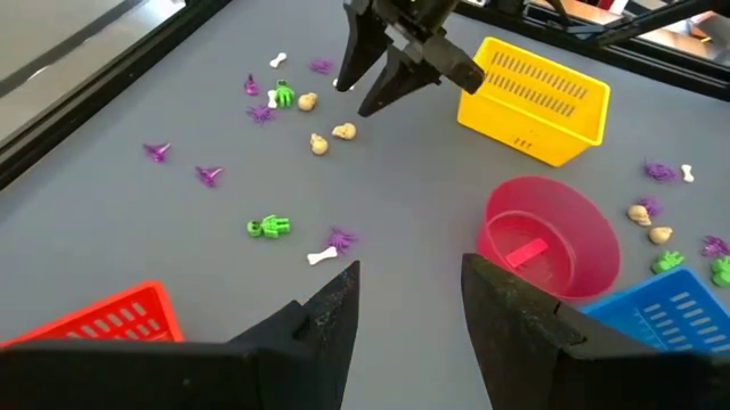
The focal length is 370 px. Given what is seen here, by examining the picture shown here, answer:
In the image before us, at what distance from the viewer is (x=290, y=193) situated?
0.347 m

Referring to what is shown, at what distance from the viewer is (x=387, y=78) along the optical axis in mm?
327

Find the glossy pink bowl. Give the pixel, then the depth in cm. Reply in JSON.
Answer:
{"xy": [551, 238], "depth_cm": 35.9}

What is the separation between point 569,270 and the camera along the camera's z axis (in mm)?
342

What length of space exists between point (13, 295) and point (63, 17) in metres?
2.041

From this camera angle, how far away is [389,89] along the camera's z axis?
33.4 cm

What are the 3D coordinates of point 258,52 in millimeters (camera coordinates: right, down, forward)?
(-134, -191, 450)

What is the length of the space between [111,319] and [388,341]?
18.9cm

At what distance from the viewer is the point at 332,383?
70 millimetres

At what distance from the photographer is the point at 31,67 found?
58.46 inches

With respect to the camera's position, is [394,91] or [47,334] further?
[394,91]

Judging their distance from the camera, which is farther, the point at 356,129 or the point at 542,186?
the point at 356,129

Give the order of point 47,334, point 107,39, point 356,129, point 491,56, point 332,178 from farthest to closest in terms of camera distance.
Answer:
point 107,39, point 491,56, point 356,129, point 332,178, point 47,334

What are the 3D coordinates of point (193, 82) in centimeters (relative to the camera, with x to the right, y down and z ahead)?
(-19.4, -14.0, 40.7)

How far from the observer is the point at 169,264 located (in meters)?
0.294

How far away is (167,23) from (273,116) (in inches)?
7.32

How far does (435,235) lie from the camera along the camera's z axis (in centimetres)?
34.6

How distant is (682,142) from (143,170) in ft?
2.075

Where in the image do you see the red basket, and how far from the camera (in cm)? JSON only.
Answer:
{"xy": [100, 321], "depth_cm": 22.6}
